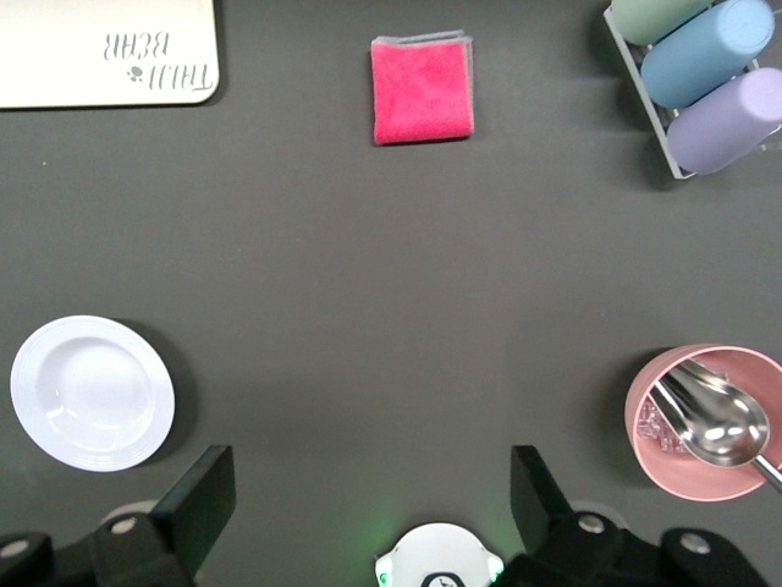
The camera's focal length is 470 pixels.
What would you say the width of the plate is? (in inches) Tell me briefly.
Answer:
8.7 inches wide.
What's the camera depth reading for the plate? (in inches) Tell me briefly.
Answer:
The plate sits about 25.8 inches away.
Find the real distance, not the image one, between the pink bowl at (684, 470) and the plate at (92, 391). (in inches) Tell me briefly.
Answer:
Just about 31.6 inches.
